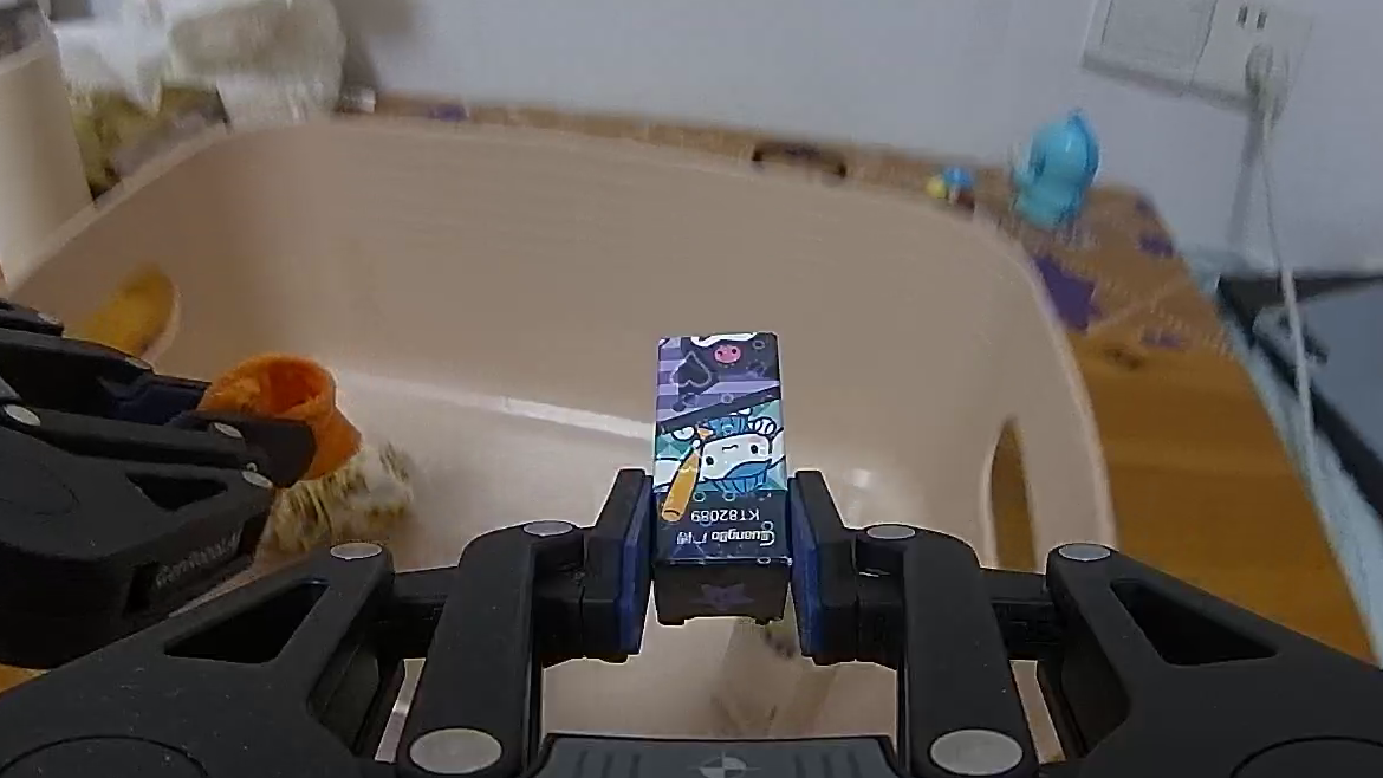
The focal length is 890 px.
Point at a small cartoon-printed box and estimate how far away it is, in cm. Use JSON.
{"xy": [724, 557], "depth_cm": 11.6}
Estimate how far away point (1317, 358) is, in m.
0.511
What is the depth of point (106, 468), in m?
0.123
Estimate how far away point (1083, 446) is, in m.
0.199
